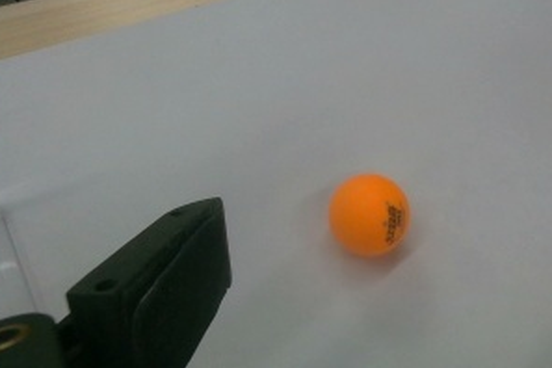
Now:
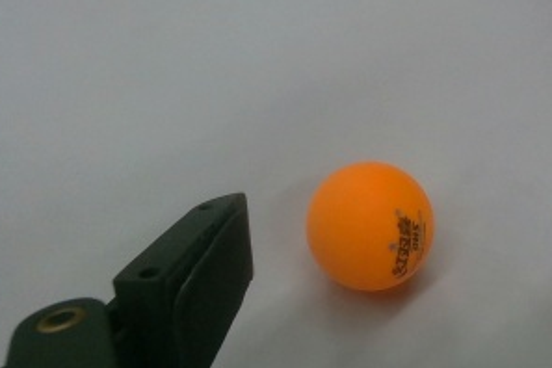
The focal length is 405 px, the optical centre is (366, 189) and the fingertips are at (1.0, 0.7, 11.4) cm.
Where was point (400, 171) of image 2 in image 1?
[385, 178]
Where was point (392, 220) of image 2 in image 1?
[384, 208]
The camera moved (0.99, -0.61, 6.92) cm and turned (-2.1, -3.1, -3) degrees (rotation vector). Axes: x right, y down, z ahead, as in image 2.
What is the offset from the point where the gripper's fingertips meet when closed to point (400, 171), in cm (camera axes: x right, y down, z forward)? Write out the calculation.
In image 1: (385, 178)
Lens distortion: small
With the camera's turn undone = (385, 178) rotated by (2.1, 3.1, 3) degrees = (408, 165)
Shift in x = 408 - 400 = 8 px, too small to triangulate
Estimated depth ≈ 12.2 cm
Right of the camera = (x - centre x) · depth / focal length = (400 - 366) · 12.2 / 405 = 1.0 cm
Down from the camera = (y - centre y) · depth / focal length = (171 - 189) · 12.2 / 405 = -0.5 cm
From the fingertips = (right, down, depth) - fingertips = (1.0, -0.5, 12.2) - (1.0, 0.7, 11.4) = (0.0, -1.2, 0.8) cm
Between the fingers? maybe
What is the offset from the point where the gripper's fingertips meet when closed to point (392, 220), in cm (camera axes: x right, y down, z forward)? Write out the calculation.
In image 1: (384, 208)
Lens distortion: small
With the camera's turn undone = (384, 208) rotated by (2.1, 3.1, 3) degrees = (405, 195)
Shift in y = 195 - 220 = -25 px
Pixels from centre = 195 - 189 = 6 px
Depth = (focal length · move down - pixels from centre · move ahead) / shift = (405 · (-0.61) - 6 · 6.92) / (-25) = (-247.05 - 41.52) / (-25) = -288.57 / (-25) = 11.5 cm
Right of the camera = (x - centre x) · depth / focal length = (392 - 366) · 11.5 / 405 = 0.7 cm
Down from the camera = (y - centre y) · depth / focal length = (220 - 189) · 11.5 / 405 = 0.9 cm
From the fingertips = (right, down, depth) - fingertips = (0.7, 0.9, 11.5) - (1.0, 0.7, 11.4) = (-0.3, 0.2, 0.1) cm
Between the fingers? yes
